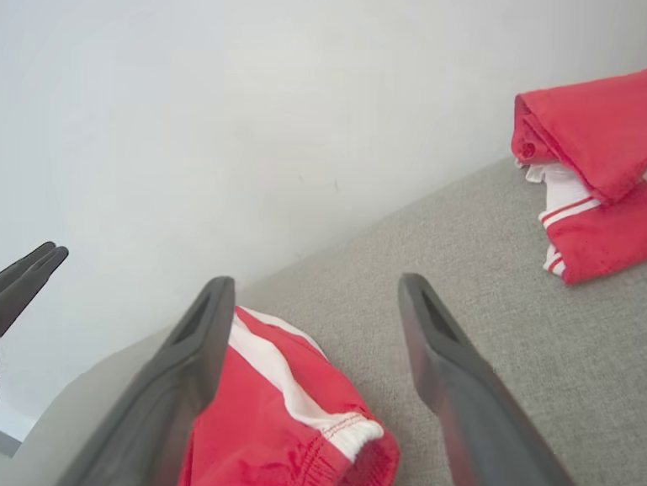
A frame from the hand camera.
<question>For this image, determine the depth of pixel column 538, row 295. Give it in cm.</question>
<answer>23.0 centimeters</answer>
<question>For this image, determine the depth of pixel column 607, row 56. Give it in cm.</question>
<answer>45.6 centimeters</answer>
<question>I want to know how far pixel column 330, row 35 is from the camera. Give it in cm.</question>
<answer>49.1 centimeters</answer>
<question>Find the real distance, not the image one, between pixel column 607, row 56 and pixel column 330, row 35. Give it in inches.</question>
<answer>12.0 inches</answer>
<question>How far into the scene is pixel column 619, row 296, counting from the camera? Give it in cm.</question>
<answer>20.2 centimeters</answer>
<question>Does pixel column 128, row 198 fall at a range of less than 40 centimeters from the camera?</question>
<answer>No</answer>
